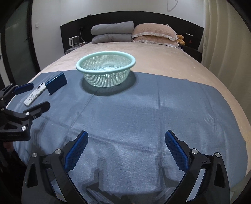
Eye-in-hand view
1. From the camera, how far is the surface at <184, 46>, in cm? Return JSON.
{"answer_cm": 114.3}
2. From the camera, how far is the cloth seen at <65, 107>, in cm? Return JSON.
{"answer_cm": 24.7}
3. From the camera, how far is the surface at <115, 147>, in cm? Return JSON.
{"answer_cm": 17.0}
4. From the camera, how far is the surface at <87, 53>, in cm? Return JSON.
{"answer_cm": 69.7}
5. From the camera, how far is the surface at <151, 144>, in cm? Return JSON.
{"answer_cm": 17.2}
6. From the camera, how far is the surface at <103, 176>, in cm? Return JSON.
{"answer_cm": 12.8}
